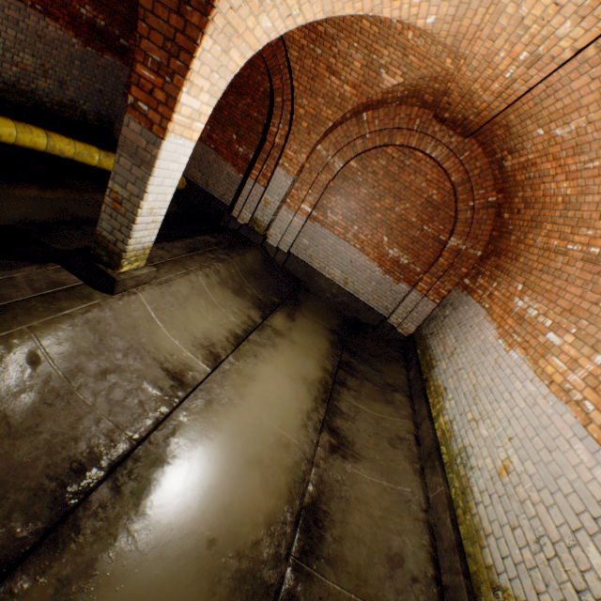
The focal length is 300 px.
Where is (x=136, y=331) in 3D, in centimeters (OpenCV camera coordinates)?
(-190, 36, 348)

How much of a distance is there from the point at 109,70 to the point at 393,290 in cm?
867

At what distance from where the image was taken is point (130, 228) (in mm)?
3244

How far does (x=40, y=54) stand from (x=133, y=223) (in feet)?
18.7

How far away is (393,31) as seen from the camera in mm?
4277

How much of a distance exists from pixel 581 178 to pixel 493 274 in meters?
2.31

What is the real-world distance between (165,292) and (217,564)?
3052 millimetres

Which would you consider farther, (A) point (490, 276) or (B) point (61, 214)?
(A) point (490, 276)

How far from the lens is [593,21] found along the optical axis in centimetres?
226

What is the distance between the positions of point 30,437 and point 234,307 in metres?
3.24

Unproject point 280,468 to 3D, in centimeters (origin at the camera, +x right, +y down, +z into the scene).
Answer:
(-23, 189, 339)

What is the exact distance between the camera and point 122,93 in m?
7.68

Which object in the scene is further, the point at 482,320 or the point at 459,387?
the point at 482,320

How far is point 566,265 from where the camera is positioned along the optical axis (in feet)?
12.3

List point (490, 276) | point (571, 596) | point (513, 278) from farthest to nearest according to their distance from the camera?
point (490, 276), point (513, 278), point (571, 596)

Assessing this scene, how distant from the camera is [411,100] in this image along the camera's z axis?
19.1 ft

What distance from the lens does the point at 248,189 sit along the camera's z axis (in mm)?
7746

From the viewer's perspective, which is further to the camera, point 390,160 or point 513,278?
point 390,160

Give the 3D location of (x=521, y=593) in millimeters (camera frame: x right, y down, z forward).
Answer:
(1675, 2215, 2275)

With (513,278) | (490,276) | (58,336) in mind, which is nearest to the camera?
(58,336)

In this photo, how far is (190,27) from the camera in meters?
2.41

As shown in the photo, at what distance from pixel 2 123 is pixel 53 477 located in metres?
6.01

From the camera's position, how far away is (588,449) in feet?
8.04
